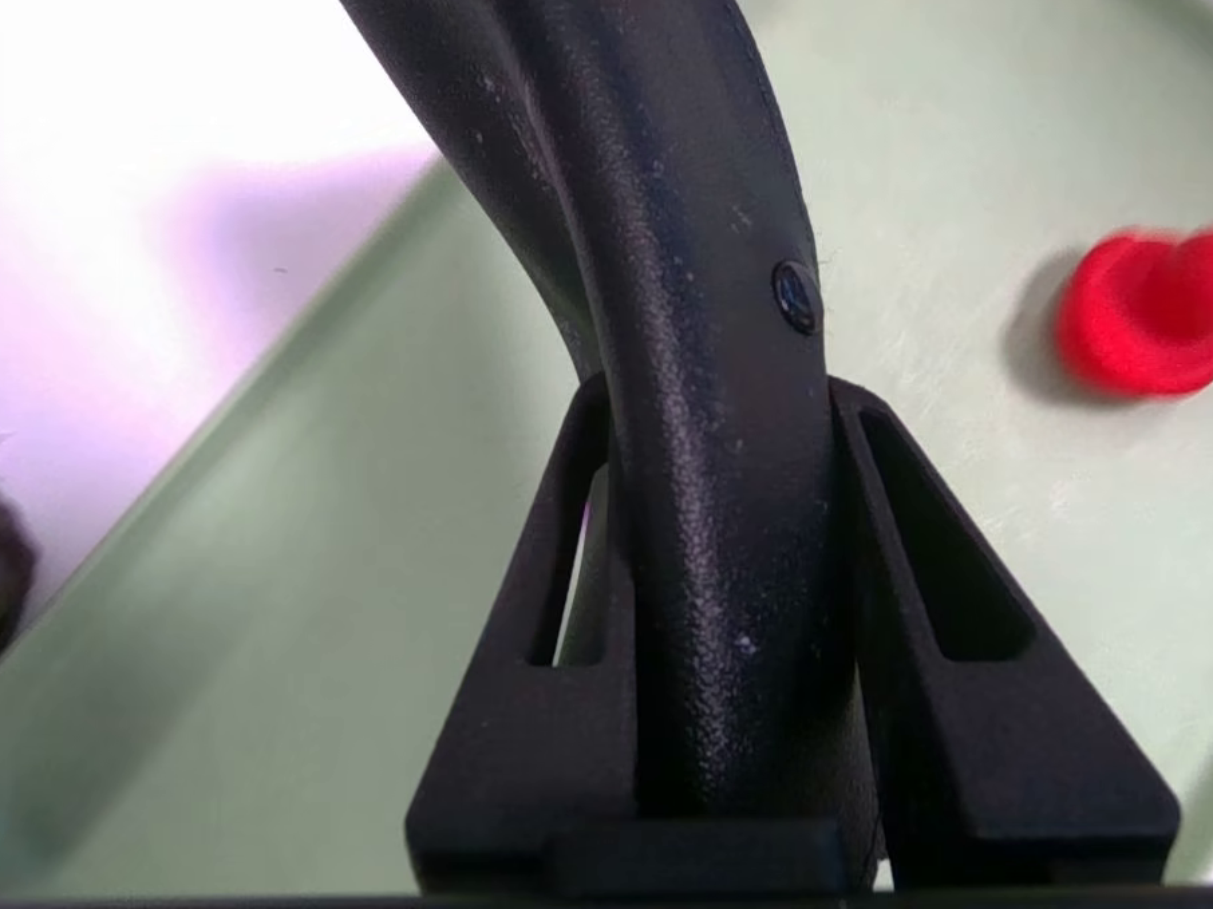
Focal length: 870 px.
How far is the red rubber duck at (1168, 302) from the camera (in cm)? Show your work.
Real span ≈ 4.2 cm
Opposite edges: (1165, 235), (1174, 395)
Span in the image = √((1174 − 1165)² + (395 − 235)²) = 160 px
Distance = focal length × real span ÷ span in the image = 870 × 4.2 ÷ 160 = 22.8 cm
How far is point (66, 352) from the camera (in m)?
0.236
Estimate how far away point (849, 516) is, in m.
0.099
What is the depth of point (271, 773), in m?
0.219
